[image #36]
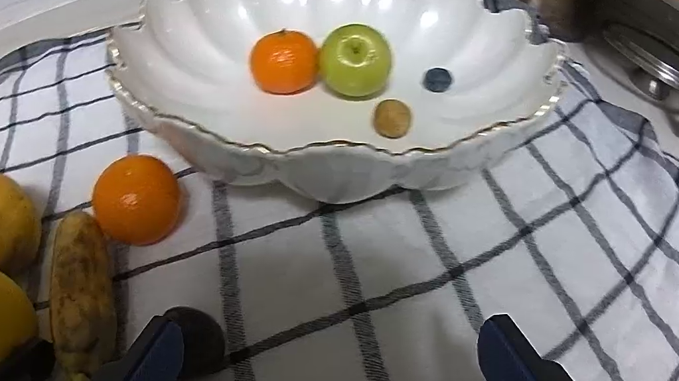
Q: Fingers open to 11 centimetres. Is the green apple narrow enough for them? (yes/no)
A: Yes.
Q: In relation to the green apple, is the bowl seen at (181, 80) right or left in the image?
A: left
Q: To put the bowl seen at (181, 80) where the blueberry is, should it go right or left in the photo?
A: right
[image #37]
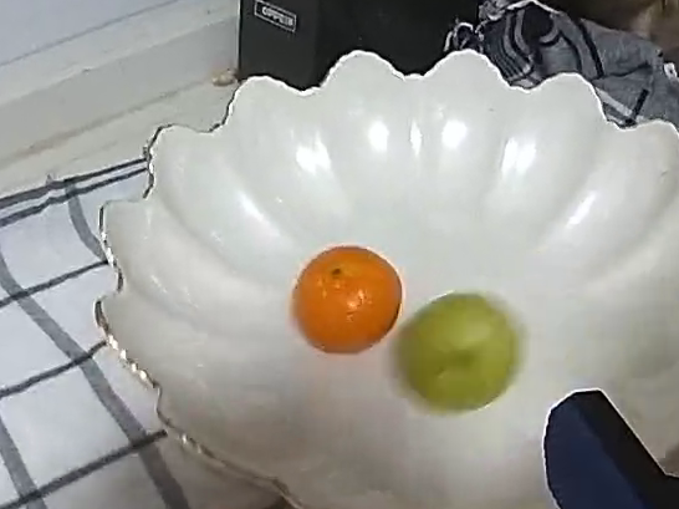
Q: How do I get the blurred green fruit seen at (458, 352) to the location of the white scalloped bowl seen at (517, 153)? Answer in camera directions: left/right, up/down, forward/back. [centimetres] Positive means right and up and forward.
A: (6.3, 8.6, 11.0)
